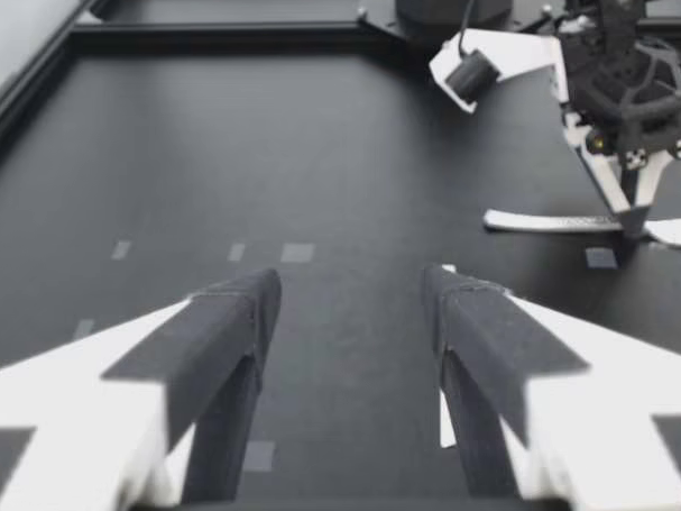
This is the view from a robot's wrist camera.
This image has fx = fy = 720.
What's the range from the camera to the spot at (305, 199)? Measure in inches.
22.3 inches.

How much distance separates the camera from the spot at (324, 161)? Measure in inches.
23.7 inches.

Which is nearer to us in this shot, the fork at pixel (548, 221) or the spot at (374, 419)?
The spot at (374, 419).

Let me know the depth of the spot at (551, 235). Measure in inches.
20.2 inches.

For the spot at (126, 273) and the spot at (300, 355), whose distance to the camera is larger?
The spot at (126, 273).

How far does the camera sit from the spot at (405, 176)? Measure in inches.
22.7 inches.

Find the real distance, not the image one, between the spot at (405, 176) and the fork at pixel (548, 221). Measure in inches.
4.8 inches.

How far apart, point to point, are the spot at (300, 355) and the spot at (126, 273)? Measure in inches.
6.1 inches.

